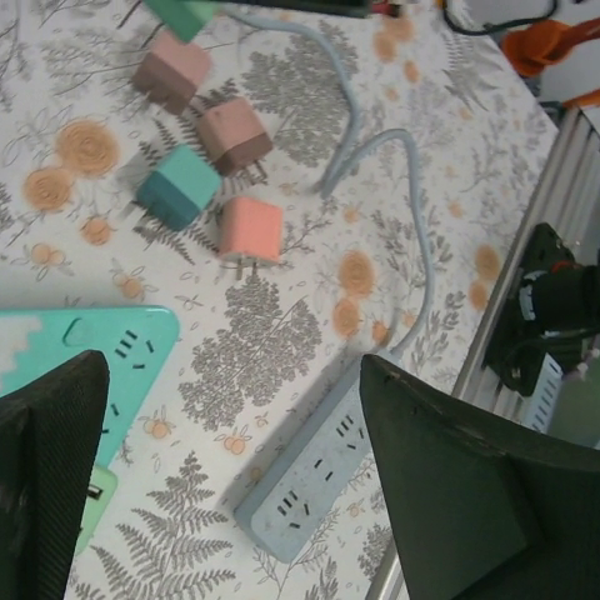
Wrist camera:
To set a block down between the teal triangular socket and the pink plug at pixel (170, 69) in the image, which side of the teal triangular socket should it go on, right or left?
Right.
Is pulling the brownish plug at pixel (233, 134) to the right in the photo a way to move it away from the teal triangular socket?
Yes.
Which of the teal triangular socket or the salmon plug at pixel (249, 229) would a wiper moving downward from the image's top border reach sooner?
The salmon plug.
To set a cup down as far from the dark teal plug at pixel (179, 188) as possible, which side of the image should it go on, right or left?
Right.
